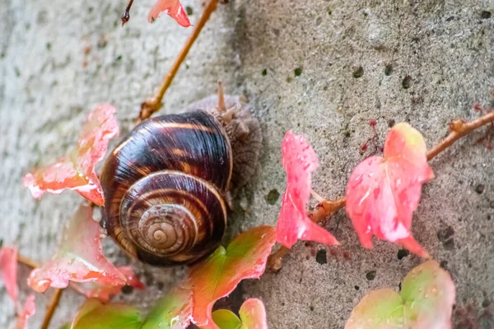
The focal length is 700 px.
estimated depth of the red leaf located at (x=390, y=189) ... 14.5 centimetres
the snail shell located at (x=179, y=182) z distance from camera ... 18.4 centimetres
est. distance the spot at pixel (x=248, y=196) to the snail shell located at (x=179, y=182) ... 2.5 centimetres
